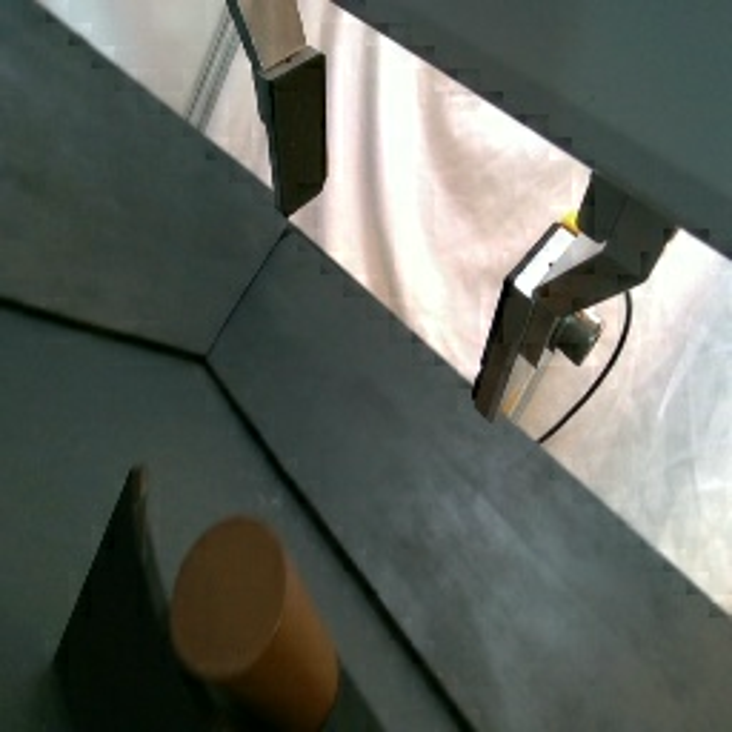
the spot at pixel [101, 67] depth beyond the spot at pixel [150, 547] (centimeters): 26
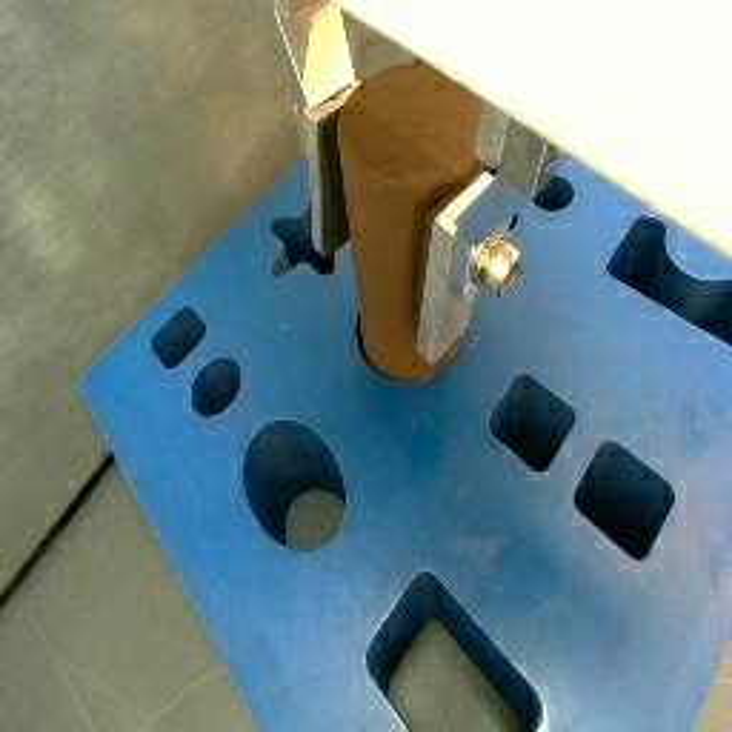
the spot at pixel [201, 387] depth beyond the spot at pixel [355, 576] (centimeters): 5
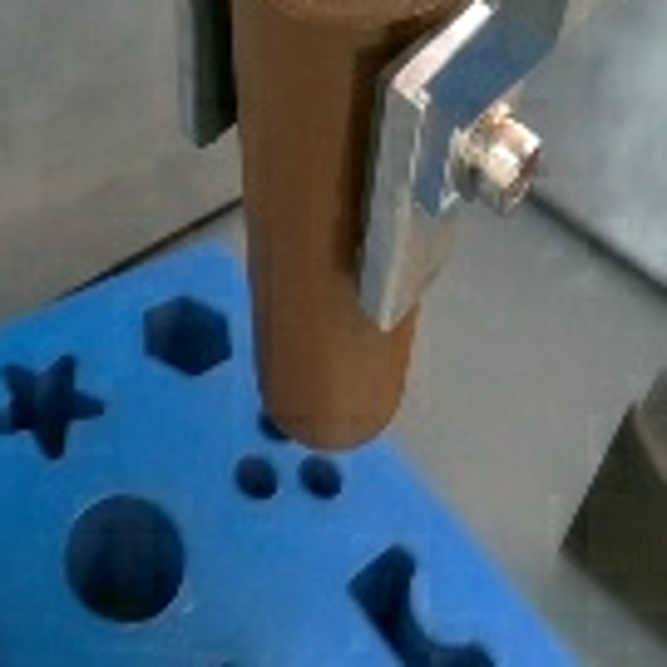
the spot at pixel [491, 402] depth beyond the spot at pixel [625, 560] (centimeters): 8
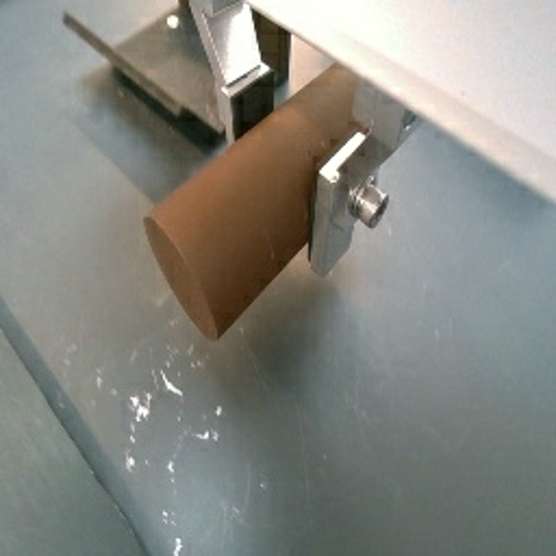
the spot at pixel [181, 339] depth beyond the spot at pixel [253, 533] (centimeters): 4
